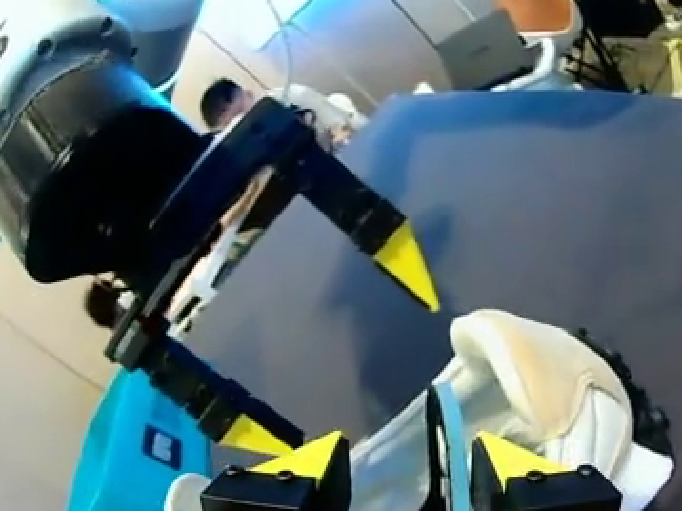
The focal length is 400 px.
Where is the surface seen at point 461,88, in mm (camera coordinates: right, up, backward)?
(434, 640, -1386)

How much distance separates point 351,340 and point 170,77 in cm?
29.6

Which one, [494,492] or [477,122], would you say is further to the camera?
[477,122]

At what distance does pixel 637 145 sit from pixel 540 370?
10.43 inches

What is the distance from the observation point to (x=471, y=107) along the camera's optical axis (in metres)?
0.54

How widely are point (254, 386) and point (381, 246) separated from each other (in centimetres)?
40.7

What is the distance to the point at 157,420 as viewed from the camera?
0.47 m

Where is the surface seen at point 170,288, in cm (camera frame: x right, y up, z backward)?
(-7.4, -1.3, -16.2)

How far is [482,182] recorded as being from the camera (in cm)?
39.6

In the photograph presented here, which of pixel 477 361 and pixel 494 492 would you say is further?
pixel 477 361

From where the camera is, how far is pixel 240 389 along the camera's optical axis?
0.17 m

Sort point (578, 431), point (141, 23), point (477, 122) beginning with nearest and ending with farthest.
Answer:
point (578, 431)
point (141, 23)
point (477, 122)

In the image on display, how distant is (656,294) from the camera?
0.590 feet

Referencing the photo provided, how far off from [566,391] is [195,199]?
0.15 meters

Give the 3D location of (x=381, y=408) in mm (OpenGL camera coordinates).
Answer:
(30, -121, -302)

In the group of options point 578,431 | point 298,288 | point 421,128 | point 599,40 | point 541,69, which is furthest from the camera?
point 599,40

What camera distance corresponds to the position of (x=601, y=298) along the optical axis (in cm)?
21.0

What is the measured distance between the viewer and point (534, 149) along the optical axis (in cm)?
36.1

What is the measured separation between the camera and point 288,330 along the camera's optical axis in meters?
0.52

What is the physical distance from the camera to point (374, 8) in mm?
1759

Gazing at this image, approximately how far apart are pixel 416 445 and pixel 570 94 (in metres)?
0.41

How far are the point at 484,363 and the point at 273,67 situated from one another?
6.824 ft

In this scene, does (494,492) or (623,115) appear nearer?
(494,492)
